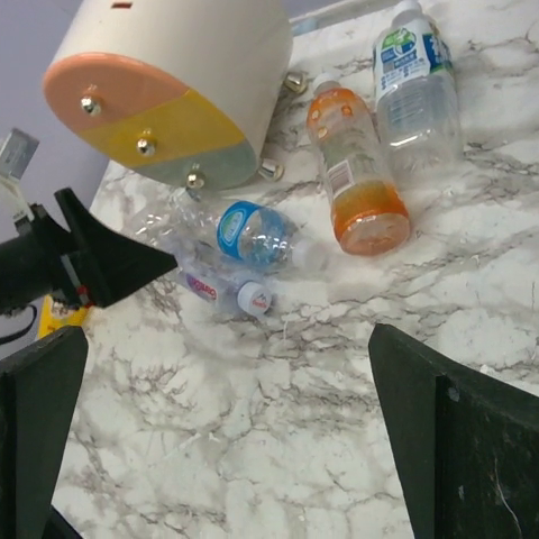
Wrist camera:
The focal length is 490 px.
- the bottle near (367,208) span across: 6 centimetres.
